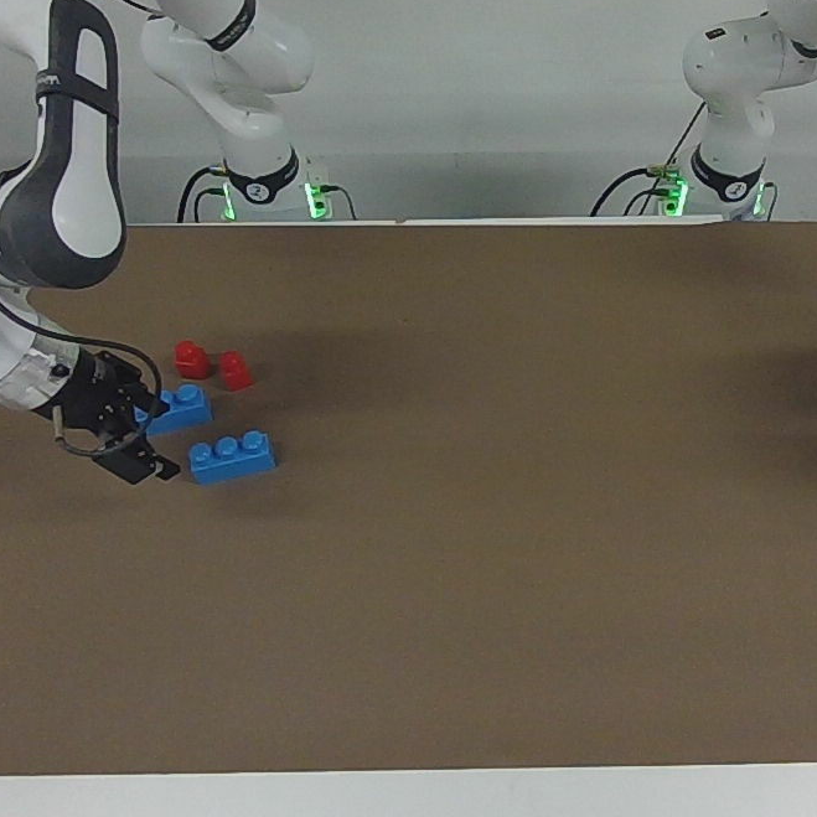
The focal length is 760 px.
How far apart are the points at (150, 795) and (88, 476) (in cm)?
39.5
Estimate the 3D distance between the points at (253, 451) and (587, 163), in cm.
129.5
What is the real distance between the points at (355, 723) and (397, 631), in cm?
10.3
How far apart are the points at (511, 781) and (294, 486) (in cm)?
43.1
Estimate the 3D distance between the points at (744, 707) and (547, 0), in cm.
138.1
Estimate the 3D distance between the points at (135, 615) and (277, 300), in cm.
47.9
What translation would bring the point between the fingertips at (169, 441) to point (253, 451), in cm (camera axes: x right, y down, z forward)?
6.8, 2.0, 8.5
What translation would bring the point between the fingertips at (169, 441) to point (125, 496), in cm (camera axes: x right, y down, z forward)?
-9.3, 7.7, 8.9
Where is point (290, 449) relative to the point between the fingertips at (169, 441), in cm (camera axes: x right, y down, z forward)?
10.0, 2.2, 13.3
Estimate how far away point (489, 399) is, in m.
1.048
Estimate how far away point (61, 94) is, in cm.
63.0
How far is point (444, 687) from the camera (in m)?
0.831
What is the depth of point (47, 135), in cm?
62.6
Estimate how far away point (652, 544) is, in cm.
92.9
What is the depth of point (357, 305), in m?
1.144
